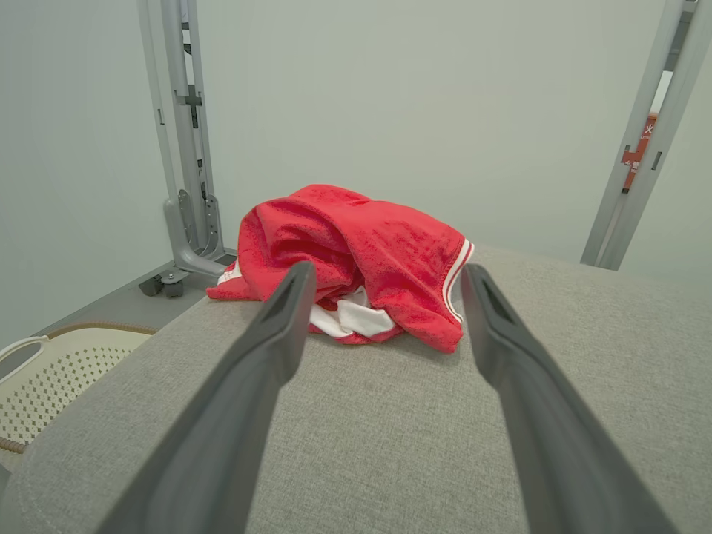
(1) Between the garment at 361,259 and the surface at 489,472, what's the distance, in inches? Digits only.
Solution: 6.6
(2) How much farther from the camera is the surface at 564,84 than the garment at 361,259, in inches? Digits only.
Solution: 14.5
(3) Seen from the camera, which is farther off, the surface at 489,472 or the surface at 414,226?
Solution: surface at 414,226
(4) What's the spatial distance between the surface at 298,21 and the surface at 298,393, in inches? Digits only.
Solution: 31.6
(5) what depth is the surface at 298,393 at
Use inches. Digits only.
Solution: 10.9
(6) I want to know how far the surface at 257,27 is from the camera. Use inches. Digits only.
Solution: 31.6
(7) Compute the depth of the surface at 643,399 in camera coordinates. Use inches. Digits only.
Solution: 10.5
